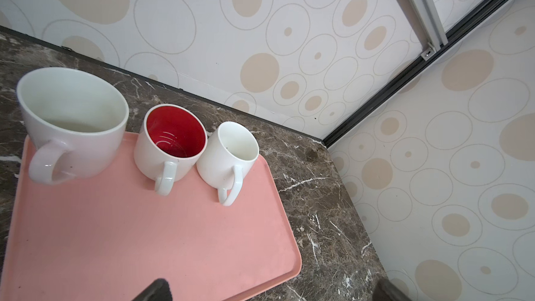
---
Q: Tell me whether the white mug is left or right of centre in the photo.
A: left
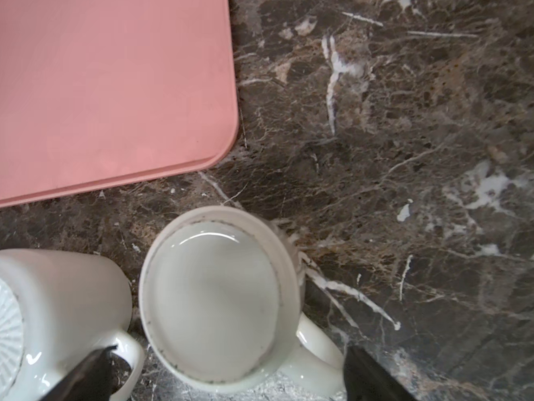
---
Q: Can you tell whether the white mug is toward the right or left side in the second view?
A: left
